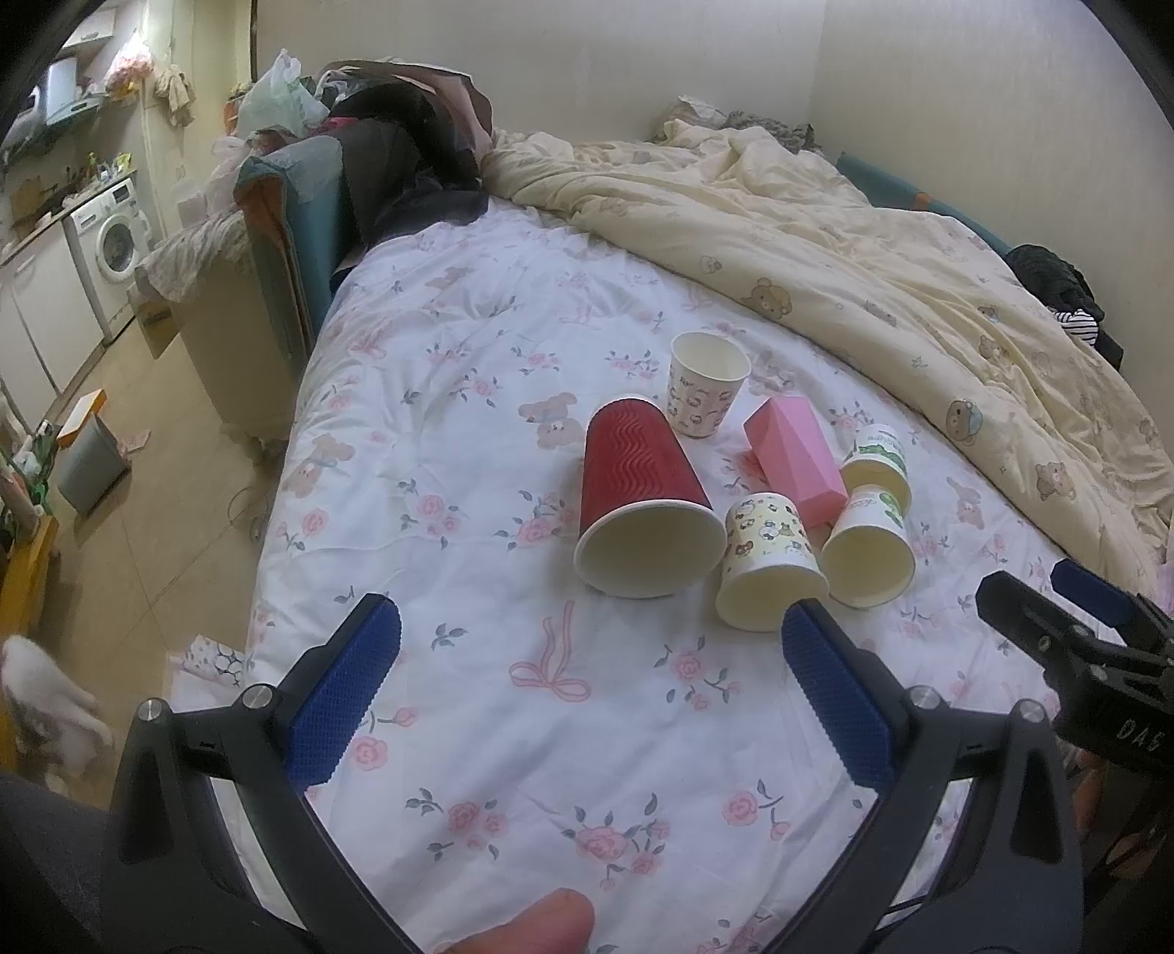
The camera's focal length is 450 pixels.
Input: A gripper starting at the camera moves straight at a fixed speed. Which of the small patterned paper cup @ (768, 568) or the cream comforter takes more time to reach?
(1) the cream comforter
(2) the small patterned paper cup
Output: (1)
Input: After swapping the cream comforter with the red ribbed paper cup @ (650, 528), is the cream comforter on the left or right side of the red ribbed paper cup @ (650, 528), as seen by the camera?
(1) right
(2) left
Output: (2)
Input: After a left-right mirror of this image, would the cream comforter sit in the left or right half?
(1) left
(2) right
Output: (1)
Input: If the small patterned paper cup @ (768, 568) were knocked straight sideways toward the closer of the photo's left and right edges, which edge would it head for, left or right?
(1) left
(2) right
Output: (2)
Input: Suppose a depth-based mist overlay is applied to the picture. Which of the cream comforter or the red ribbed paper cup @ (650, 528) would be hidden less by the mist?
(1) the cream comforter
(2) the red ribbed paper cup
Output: (2)
